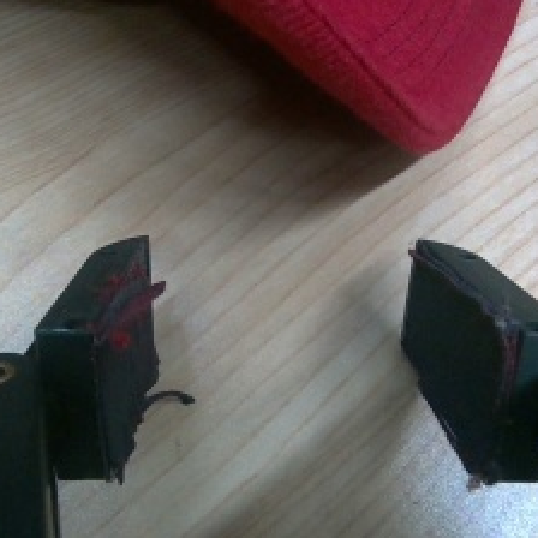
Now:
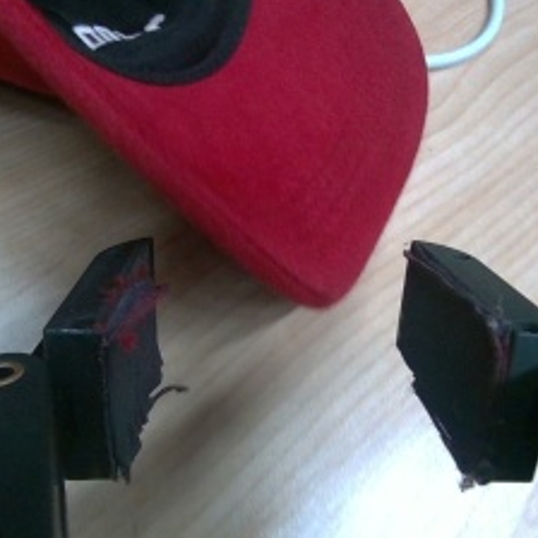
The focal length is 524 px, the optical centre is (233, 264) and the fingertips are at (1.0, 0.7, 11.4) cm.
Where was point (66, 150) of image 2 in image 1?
[92, 39]
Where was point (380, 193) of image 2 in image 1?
[477, 49]
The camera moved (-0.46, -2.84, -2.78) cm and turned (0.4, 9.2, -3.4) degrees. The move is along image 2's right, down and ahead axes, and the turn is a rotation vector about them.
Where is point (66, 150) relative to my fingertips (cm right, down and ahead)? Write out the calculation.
Match in image 1: (92, 39)
Lens distortion: small
Corrected for the turn = (92, 39) rotated by (-0.4, -9.2, 3.4) degrees = (12, 20)
Disparity in y = 20 − 150 = -130 px
Pixels from centre = 20 − 264 = -244 px
Depth = (focal length × move down − pixels from centre × move ahead) ÷ disparity = (524 × (-2.84) − (-244) × (-2.78)) ÷ (-130) = (-1488.16 − 678.32) ÷ (-130) = -2166.48 ÷ (-130) = 16.7 cm
Right of the camera = (x − centre x) × depth ÷ focal length = (66 − 233) × 16.7 ÷ 524 = -5.3 cm
Down from the camera = (y − centre y) × depth ÷ focal length = (150 − 264) × 16.7 ÷ 524 = -3.6 cm
Offset = (right, down, depth) − fingertips = (-5.3, -3.6, 16.7) − (1.0, 0.7, 11.4) = (-6.3, -4.3, 5.3) cm
Between the fingers? no
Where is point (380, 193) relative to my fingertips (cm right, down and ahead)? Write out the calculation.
Match in image 1: (477, 49)
Lens distortion: small
Corrected for the turn = (477, 49) rotated by (-0.4, -9.2, 3.4) degrees = (392, 77)
Disparity in y = 77 − 193 = -116 px
Pixels from centre = 77 − 264 = -187 px
Depth = (focal length × move down − pixels from centre × move ahead) ÷ disparity = (524 × (-2.84) − (-187) × (-2.78)) ÷ (-116) = (-1488.16 − 519.86) ÷ (-116) = -2008.02 ÷ (-116) = 17.3 cm
Right of the camera = (x − centre x) × depth ÷ focal length = (380 − 233) × 17.3 ÷ 524 = 4.9 cm
Down from the camera = (y − centre y) × depth ÷ focal length = (193 − 264) × 17.3 ÷ 524 = -2.3 cm
Offset = (right, down, depth) − fingertips = (4.9, -2.3, 17.3) − (1.0, 0.7, 11.4) = (3.9, -3.0, 5.9) cm
Between the fingers? no
